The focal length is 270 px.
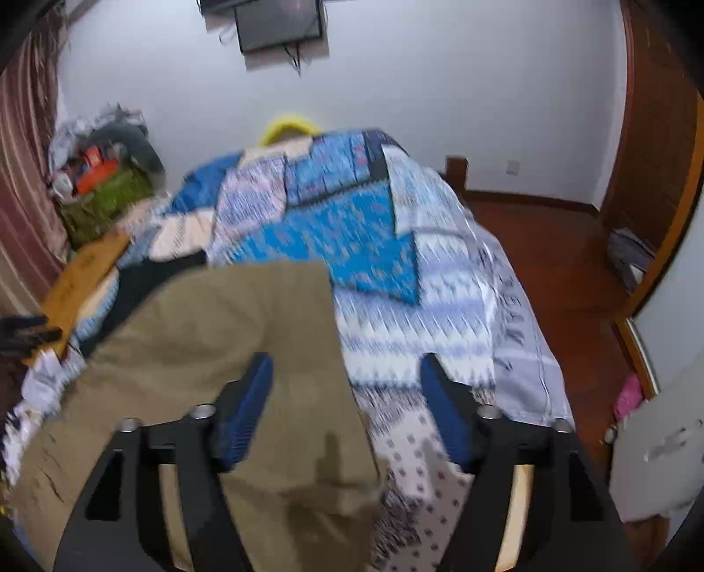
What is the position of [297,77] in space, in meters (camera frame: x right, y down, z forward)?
(-0.231, -1.049, 1.012)

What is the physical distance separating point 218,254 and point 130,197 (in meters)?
1.329

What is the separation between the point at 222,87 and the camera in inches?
39.91

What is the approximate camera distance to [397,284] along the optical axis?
0.361 m

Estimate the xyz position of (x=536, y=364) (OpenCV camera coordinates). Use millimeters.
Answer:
(241, 92, 271)

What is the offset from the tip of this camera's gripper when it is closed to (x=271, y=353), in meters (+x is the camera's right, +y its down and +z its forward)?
(-0.072, 0.024, 0.125)

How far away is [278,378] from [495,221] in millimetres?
1527

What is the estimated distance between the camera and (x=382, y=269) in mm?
368

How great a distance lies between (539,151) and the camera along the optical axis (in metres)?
1.179

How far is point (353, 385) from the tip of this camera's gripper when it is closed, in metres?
0.170

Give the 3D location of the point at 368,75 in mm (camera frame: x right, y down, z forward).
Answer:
(114, -1041, 1006)

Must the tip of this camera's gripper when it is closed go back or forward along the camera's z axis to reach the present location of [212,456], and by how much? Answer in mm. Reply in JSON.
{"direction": "back", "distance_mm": 71}

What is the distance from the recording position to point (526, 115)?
1032 mm

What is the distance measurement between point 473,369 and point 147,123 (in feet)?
6.295

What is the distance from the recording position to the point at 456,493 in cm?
17.2

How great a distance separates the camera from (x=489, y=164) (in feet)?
4.291

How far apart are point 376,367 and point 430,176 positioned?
396 millimetres

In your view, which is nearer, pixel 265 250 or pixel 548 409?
pixel 548 409

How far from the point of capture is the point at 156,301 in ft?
0.896

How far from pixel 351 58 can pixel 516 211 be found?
4.282 feet

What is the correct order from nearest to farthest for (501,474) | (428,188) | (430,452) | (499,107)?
(501,474), (430,452), (428,188), (499,107)

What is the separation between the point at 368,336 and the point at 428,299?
0.096 m

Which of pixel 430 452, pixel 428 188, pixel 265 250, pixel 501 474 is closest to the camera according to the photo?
pixel 501 474

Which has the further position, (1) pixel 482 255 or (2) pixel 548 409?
(1) pixel 482 255

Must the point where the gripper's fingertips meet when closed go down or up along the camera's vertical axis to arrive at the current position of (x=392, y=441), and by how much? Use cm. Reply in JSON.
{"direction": "down", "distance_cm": 10.9}

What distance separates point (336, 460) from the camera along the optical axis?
17.3 cm

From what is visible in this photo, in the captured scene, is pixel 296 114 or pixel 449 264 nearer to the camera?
pixel 449 264
